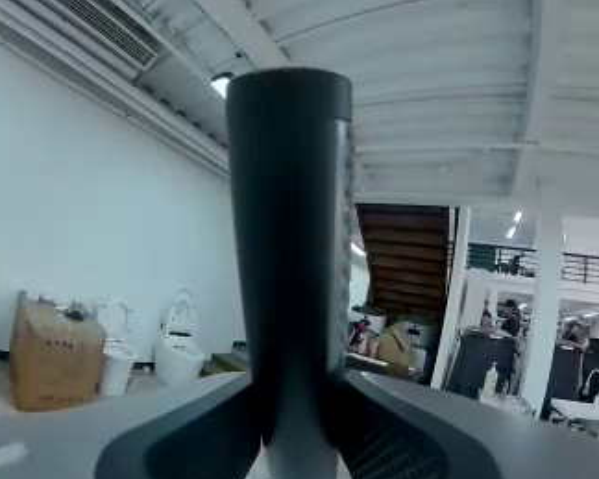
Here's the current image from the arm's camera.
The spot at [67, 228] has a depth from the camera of 2132 millimetres.
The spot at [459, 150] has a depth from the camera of 2393 millimetres.
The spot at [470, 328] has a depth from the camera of 2682 millimetres.
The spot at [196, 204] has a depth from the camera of 3330 millimetres.
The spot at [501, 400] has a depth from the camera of 1792 millimetres.
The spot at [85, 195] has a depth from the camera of 2247 millimetres.
